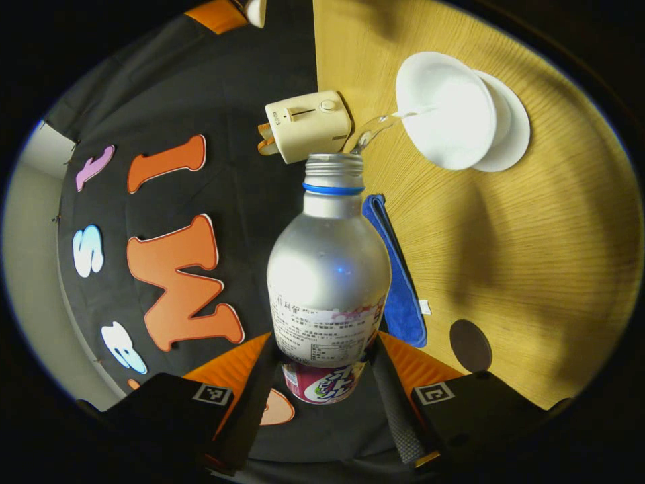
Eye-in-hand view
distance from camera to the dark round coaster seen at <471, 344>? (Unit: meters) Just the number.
0.189

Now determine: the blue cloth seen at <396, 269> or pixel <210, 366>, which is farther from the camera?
blue cloth seen at <396, 269>

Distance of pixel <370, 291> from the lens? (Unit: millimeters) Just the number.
81

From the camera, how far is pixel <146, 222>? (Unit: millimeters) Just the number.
484

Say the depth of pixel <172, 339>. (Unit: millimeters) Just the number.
414

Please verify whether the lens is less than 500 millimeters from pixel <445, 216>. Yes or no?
Yes

